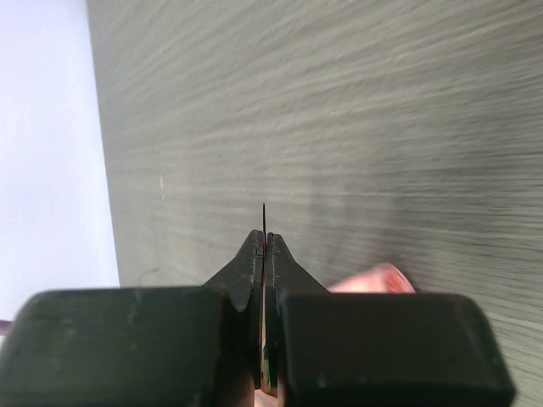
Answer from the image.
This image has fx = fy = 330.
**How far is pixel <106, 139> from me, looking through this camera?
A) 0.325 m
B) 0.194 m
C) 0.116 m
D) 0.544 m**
D)

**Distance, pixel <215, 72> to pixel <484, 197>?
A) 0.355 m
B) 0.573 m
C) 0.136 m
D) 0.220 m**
D)

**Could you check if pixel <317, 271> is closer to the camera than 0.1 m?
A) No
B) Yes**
A)

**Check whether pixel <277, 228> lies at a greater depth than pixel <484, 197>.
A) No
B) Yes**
B)

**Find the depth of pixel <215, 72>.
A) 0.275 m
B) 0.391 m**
A)

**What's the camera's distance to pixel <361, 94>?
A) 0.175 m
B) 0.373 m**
A)

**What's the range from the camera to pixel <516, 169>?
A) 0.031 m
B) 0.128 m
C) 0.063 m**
B)

